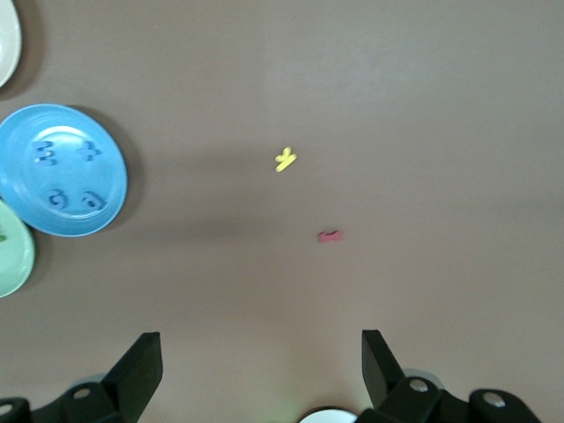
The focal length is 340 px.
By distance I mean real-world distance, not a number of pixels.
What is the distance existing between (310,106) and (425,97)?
166 millimetres

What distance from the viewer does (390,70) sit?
0.480m

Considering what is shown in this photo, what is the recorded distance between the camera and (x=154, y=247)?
1.843ft

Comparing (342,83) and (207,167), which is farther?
(207,167)

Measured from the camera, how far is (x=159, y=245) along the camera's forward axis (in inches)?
22.07

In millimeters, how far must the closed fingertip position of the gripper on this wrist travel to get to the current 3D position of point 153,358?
49

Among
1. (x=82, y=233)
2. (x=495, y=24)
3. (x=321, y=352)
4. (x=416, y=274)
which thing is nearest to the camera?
(x=495, y=24)

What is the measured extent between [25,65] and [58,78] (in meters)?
0.046

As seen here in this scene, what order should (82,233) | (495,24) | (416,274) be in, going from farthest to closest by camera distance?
(416,274)
(82,233)
(495,24)

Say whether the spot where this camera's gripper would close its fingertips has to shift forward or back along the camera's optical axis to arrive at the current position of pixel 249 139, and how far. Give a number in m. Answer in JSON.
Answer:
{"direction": "forward", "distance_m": 0.346}

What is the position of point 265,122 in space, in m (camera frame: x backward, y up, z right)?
(-0.502, 0.134, -0.027)

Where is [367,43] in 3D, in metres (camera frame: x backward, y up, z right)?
(-0.470, 0.235, 0.117)

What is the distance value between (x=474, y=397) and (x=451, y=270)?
1.728 ft

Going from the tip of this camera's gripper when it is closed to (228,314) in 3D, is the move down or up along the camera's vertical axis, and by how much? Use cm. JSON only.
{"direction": "down", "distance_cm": 11.8}

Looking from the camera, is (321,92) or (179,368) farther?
(179,368)

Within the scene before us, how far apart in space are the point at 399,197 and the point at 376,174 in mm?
54

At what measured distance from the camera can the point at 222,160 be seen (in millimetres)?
519

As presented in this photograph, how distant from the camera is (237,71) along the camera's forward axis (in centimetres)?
48.2

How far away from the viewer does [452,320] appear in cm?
59.9

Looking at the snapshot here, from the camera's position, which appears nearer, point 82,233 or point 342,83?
point 342,83

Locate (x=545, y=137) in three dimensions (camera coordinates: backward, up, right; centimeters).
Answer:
(-50.5, 11.4, 39.0)

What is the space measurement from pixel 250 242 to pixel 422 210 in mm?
280

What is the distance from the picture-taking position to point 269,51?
474mm

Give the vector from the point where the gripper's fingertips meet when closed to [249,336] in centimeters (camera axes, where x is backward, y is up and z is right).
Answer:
(-44.8, -16.2, -5.1)

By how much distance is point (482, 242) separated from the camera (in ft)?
1.821

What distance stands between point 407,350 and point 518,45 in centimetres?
51.6

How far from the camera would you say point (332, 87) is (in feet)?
1.600
